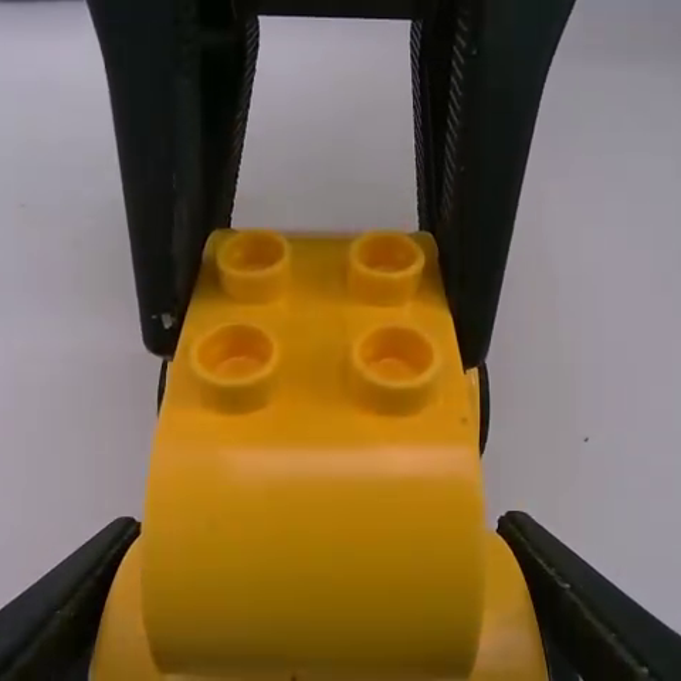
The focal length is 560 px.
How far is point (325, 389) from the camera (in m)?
0.06
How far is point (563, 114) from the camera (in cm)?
23.2
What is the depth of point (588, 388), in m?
0.14
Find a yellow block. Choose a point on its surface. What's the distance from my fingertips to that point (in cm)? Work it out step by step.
Where the fingertips would meet: pixel (324, 546), depth ≈ 9.5 cm
Yellow block: pixel (314, 545), depth ≈ 5.7 cm
Ahead = object depth - fingertip depth = 5.7 - 9.5 = -3.8 cm
Right of the fingertips ≈ -0.1 cm
Down from the fingertips ≈ -1.4 cm
Straight-line distance = sqrt(ahead^2 + right^2 + down^2) = sqrt((-3.8)^2 + (-0.1)^2 + (-1.4)^2) = 4.1 cm
